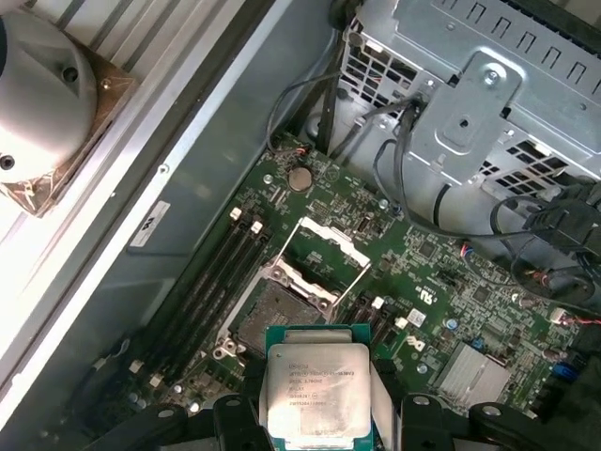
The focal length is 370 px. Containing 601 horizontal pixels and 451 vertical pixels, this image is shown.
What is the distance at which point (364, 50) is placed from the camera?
263 mm

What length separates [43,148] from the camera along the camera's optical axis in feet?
1.04

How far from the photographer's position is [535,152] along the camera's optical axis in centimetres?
25.3

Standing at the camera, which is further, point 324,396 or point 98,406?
point 98,406

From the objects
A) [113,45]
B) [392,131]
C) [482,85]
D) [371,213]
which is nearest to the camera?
[482,85]

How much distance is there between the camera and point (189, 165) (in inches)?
8.22

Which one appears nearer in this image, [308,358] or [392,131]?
[308,358]

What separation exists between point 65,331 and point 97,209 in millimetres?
57

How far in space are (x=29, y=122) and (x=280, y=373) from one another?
0.29 m

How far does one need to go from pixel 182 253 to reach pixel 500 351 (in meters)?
0.27

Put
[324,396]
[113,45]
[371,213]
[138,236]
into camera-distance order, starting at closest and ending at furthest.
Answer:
[324,396] → [138,236] → [371,213] → [113,45]

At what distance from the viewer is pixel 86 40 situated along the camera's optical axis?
0.36 m

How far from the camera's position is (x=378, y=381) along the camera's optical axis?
136 millimetres

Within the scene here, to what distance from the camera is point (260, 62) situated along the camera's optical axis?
213 millimetres

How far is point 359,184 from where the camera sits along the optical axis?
320 millimetres

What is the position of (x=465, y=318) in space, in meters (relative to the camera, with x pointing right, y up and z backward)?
(0.140, -0.075, -0.310)

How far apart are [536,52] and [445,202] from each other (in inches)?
5.13

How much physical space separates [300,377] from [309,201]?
18.6cm

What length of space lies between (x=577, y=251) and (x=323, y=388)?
0.21 m

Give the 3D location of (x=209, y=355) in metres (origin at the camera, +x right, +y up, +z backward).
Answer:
(-0.074, -0.105, -0.311)

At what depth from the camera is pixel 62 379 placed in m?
0.23

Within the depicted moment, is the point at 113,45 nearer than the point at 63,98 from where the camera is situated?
No

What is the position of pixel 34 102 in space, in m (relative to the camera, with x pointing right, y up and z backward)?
(-0.205, 0.098, -0.286)
